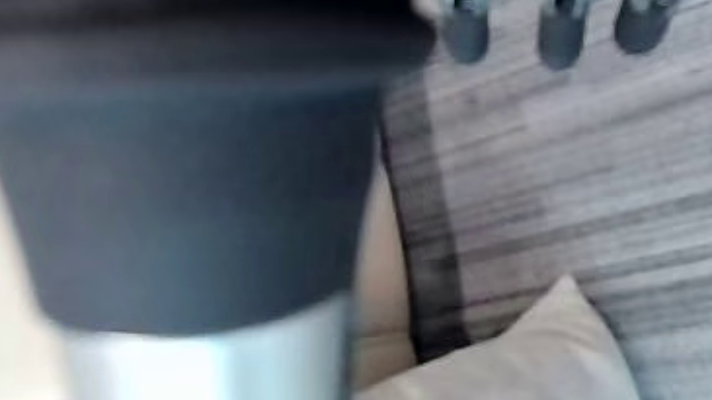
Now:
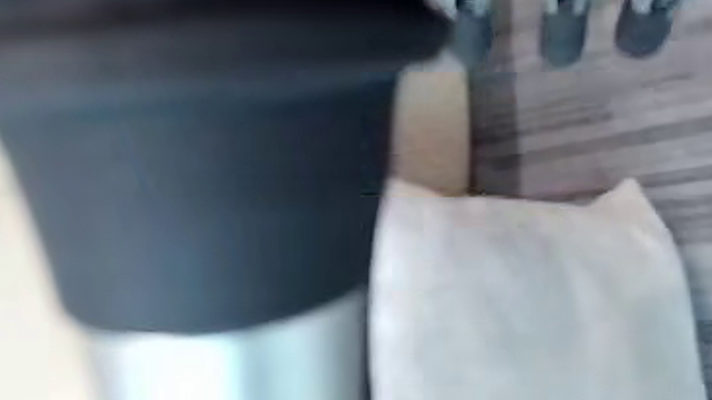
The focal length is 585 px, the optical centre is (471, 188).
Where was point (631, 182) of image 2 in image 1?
[568, 278]
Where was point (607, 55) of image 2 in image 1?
[532, 149]
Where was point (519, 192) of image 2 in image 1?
[460, 293]
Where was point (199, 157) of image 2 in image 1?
on the gripper
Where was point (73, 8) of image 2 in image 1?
on the gripper
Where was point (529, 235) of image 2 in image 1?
out of view
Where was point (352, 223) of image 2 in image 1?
on the gripper
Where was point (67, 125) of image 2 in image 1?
on the gripper
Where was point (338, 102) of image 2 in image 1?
on the gripper
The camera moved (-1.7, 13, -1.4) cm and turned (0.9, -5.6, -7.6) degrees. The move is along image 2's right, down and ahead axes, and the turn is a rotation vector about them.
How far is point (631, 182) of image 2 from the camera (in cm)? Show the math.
Same point in image 1: (568, 278)
Lens distortion: small
Corrected for the turn = (568, 278) rotated by (-0.9, 5.6, 7.6) degrees = (614, 306)
Disparity in y = 306 - 182 = 124 px
Pixels from centre = 306 - 188 = 118 px
Depth = (focal length · move down - pixels from centre · move ahead) / disparity = (585 · 13 - 118 · (-1.4)) / 124 = (7605 - (-165.2)) / 124 = 7770.2 / 124 = 62.7 cm
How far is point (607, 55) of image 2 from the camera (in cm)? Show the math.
Same point in image 1: (532, 149)
Lens distortion: small
Corrected for the turn = (532, 149) rotated by (-0.9, 5.6, 7.6) degrees = (594, 170)
Disparity in y = 170 - 55 = 115 px
Pixels from centre = 170 - 188 = -18 px
Depth = (focal length · move down - pixels from centre · move ahead) / disparity = (585 · 13 - (-18) · (-1.4)) / 115 = (7605 - 25.2) / 115 = 7579.8 / 115 = 65.9 cm
